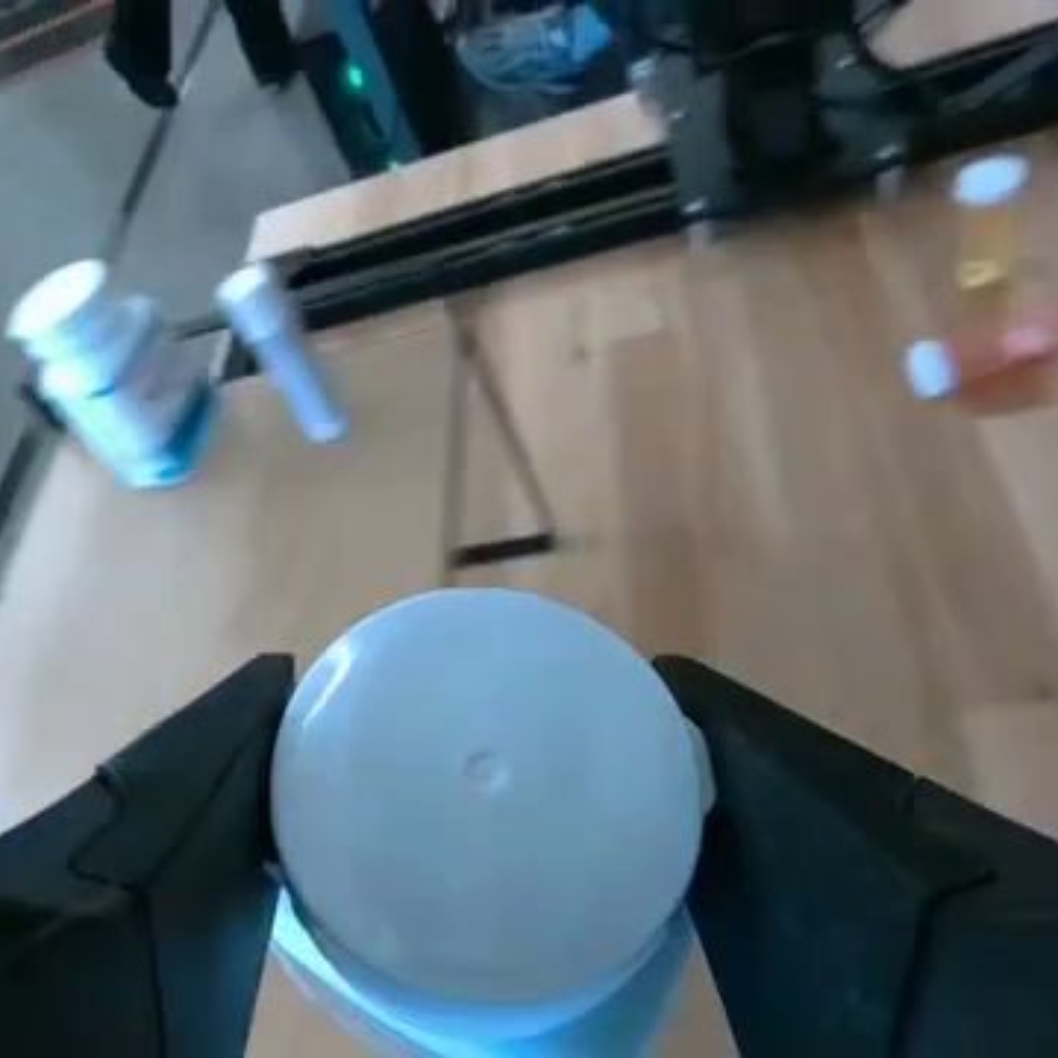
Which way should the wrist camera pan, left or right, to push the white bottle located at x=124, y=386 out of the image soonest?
Right

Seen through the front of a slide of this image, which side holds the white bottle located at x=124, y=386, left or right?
Left

